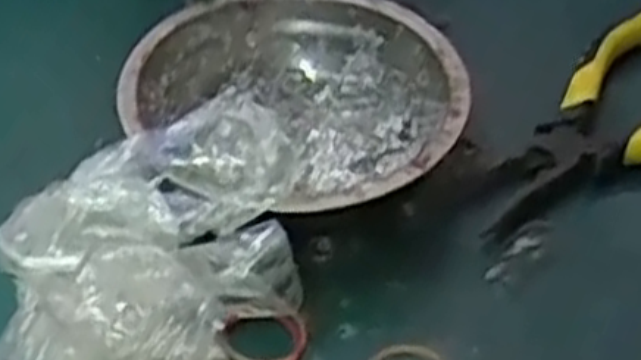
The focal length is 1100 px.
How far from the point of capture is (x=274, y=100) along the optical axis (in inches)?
16.84

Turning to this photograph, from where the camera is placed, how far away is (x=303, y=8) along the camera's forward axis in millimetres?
436

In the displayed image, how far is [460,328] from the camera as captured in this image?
0.38 m

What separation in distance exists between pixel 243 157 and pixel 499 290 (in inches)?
4.08

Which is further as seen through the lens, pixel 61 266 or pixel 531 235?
pixel 531 235

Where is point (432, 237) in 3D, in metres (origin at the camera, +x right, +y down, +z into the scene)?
(0.041, 0.021, 0.407)

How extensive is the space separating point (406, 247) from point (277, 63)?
0.10 metres

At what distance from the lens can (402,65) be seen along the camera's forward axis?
16.83 inches

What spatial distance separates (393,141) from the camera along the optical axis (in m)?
0.42

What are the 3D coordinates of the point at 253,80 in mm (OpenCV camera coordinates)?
(-27, -40, 444)

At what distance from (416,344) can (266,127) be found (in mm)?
90

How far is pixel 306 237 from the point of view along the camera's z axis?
40.5 centimetres

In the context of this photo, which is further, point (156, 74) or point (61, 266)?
point (156, 74)

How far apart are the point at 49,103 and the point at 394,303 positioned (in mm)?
376

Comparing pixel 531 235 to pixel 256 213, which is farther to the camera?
pixel 531 235

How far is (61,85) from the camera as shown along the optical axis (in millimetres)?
681

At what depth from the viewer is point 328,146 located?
0.41 meters

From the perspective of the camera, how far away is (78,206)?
36.1 cm

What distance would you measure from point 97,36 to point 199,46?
22.4cm

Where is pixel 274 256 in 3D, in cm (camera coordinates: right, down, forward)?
(-1.5, 2.5, 35.5)

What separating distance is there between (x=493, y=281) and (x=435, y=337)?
34 millimetres
